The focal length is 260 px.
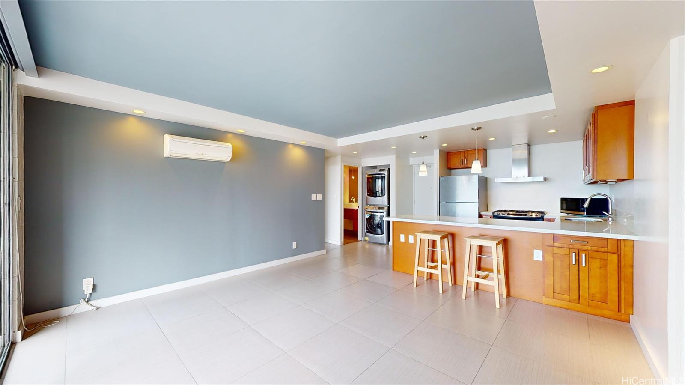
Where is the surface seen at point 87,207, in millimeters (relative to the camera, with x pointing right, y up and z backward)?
(-2689, -154, -2766)

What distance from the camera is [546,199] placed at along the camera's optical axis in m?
4.80

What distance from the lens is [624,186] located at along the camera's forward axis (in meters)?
2.86

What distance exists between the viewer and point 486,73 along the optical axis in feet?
7.87

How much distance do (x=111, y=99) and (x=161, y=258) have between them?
6.10 ft

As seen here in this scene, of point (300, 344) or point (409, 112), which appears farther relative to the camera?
point (409, 112)

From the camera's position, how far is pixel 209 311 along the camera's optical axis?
2.69 metres

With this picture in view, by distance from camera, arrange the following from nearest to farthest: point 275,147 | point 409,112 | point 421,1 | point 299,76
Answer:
point 421,1
point 299,76
point 409,112
point 275,147

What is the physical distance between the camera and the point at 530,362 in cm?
184

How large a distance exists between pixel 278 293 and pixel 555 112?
3838 mm

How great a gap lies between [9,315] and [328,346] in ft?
8.25

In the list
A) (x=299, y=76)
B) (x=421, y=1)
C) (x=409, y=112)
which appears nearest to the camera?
(x=421, y=1)

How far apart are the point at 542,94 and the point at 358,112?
2.10 m

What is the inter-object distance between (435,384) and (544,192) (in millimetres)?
4638

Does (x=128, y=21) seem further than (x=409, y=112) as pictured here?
No

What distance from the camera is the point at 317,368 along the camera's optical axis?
1.81m

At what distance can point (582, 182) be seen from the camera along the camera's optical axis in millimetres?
4441

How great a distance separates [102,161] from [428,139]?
4431mm

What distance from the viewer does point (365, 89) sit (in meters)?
2.81

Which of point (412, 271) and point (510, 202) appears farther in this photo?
point (510, 202)

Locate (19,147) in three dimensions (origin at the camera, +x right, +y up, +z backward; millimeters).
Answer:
(-2841, 396, -2309)

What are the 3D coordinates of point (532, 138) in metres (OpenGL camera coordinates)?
(3.14, 0.90, -4.33)

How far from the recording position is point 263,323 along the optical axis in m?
2.44
